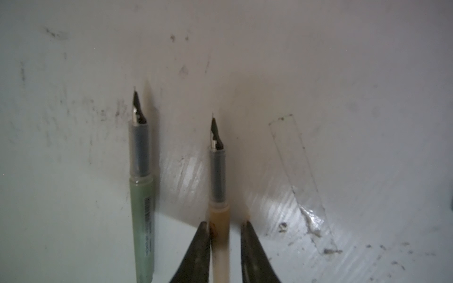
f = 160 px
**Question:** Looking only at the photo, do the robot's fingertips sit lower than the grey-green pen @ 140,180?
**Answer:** yes

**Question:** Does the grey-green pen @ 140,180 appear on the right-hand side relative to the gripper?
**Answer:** no

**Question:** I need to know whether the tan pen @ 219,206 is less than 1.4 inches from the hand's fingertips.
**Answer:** yes

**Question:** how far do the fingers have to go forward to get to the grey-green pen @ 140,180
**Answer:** 0.5 centimeters

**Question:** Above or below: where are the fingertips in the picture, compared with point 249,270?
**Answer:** above

